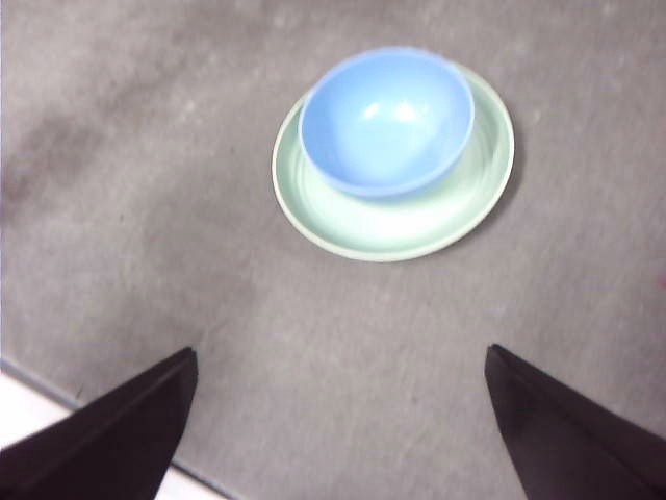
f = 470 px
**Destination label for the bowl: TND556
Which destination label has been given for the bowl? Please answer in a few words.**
TND556

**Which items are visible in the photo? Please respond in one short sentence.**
A blue bowl, a pale green plate, a grey surface and two dark gripper fingers are visible.

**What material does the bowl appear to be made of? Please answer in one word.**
Plastic

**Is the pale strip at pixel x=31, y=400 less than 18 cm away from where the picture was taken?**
no

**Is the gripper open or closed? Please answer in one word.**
Open

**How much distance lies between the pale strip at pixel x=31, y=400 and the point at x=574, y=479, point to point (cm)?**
43.1

